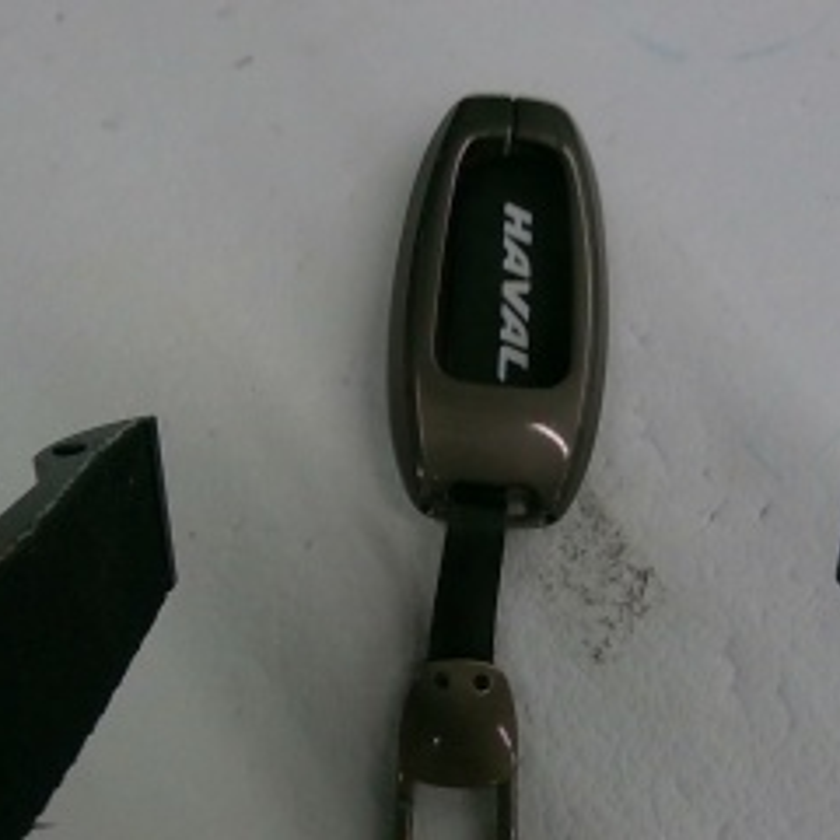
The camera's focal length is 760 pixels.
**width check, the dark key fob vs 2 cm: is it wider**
Yes

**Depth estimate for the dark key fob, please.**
The dark key fob sits about 14.4 cm away.

